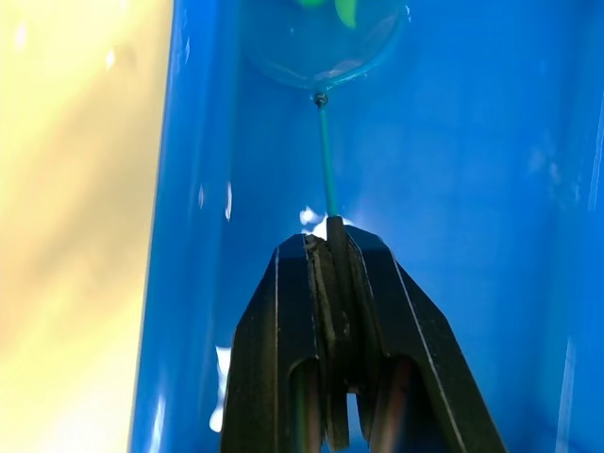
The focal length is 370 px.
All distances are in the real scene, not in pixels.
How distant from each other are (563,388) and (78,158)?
0.754 feet

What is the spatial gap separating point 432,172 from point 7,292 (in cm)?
18.7

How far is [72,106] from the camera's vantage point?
15.5 centimetres

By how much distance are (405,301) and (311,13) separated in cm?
12.0

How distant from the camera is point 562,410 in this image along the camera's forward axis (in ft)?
0.51

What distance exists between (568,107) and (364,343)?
16.2cm

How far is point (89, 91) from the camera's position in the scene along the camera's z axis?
0.513 ft

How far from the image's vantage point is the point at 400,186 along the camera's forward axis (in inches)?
6.13

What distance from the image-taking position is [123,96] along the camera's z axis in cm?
15.8

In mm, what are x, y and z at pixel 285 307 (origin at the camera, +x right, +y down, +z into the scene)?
(-3, 14, 62)

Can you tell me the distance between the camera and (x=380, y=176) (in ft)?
0.51

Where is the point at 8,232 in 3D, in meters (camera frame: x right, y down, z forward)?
(-0.123, 0.004, 0.153)

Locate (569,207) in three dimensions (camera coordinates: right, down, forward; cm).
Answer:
(11.7, -0.7, 15.9)

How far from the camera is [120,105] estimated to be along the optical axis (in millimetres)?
158

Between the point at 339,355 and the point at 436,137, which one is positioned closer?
the point at 339,355

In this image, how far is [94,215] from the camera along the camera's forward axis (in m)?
0.16

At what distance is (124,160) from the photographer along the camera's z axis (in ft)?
0.52

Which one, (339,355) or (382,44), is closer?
(339,355)

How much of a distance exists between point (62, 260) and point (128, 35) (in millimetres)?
100

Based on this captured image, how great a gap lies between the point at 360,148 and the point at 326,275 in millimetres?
91

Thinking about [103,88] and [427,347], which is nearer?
[427,347]
